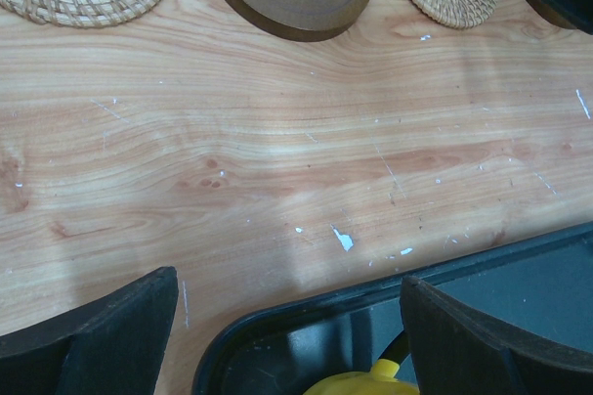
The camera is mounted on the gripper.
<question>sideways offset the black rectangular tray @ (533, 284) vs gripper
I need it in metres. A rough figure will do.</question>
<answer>0.17 metres right</answer>
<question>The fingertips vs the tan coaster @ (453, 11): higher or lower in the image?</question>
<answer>lower</answer>
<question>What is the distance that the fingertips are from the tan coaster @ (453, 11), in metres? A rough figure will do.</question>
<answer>0.24 metres</answer>
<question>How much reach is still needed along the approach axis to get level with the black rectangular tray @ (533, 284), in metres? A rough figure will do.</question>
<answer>0.06 metres</answer>
